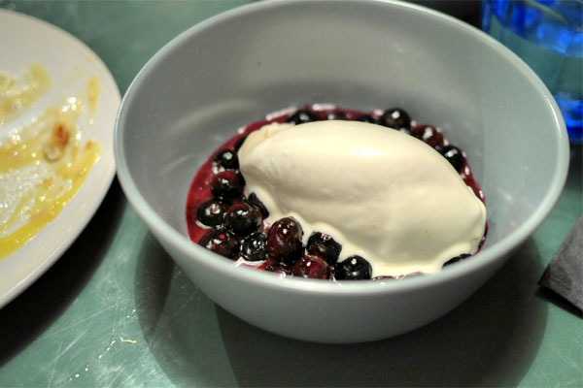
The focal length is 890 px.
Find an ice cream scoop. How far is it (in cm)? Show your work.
Position in the image: (364, 192)
Edge pixels: (242, 145), (483, 235)
Apparent span = √((483 − 242)² + (235 − 145)²) = 257 px
Real span ≈ 7.6 cm
Distance = focal length × real span ÷ apparent span = 890 × 7.6 ÷ 257 = 26.3 cm
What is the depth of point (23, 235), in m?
0.28
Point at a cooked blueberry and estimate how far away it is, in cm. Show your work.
Position in the image: (285, 241)
Edge pixels: (282, 262), (288, 217)
Apparent span = √((288 − 282)² + (262 − 217)²) = 45 px
Real span ≈ 1.3 cm
Distance = focal length × real span ÷ apparent span = 890 × 1.3 ÷ 45 = 25.7 cm
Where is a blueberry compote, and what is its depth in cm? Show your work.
Position in the image: (283, 239)
Edge pixels: (189, 236), (461, 151)
Apparent span = √((461 − 189)² + (236 − 151)²) = 285 px
Real span ≈ 8.6 cm
Distance = focal length × real span ÷ apparent span = 890 × 8.6 ÷ 285 = 26.9 cm
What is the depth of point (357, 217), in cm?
26.1
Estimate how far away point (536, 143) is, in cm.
26.0
